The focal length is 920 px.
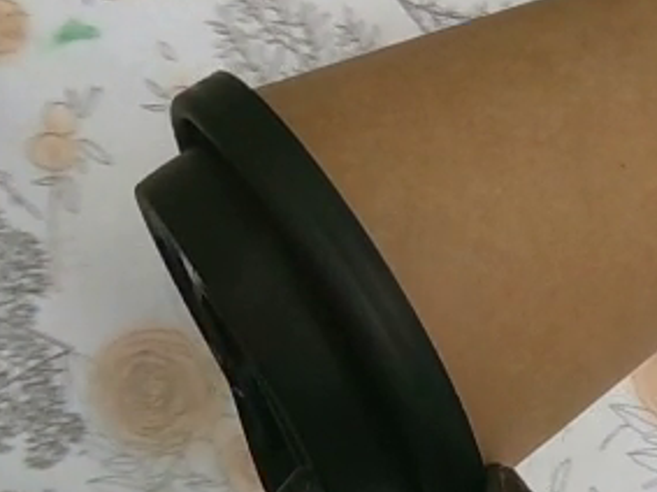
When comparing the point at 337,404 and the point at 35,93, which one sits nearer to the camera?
the point at 337,404

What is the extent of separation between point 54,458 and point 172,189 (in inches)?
6.92

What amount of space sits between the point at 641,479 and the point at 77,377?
7.18 inches

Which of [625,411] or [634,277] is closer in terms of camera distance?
[634,277]

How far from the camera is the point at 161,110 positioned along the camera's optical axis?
283 millimetres

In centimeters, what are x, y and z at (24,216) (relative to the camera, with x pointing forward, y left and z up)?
(28.6, 9.0, 0.8)

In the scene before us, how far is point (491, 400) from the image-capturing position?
0.438 feet

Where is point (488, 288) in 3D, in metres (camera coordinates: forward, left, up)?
(0.132, -0.023, -0.006)

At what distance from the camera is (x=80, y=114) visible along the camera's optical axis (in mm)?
284

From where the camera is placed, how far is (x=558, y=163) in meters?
0.140

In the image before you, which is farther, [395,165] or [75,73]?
[75,73]

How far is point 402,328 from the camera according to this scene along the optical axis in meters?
0.123

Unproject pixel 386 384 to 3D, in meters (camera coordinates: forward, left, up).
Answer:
(0.124, -0.008, -0.019)

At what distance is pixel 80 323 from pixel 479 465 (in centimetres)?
18.4

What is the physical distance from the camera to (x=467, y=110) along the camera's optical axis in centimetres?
14.2

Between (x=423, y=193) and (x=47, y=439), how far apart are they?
19.8 cm

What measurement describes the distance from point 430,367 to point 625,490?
190 millimetres

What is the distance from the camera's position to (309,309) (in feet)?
0.420

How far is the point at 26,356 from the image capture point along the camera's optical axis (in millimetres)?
287

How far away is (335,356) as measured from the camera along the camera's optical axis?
12.7 cm

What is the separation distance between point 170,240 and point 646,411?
195mm
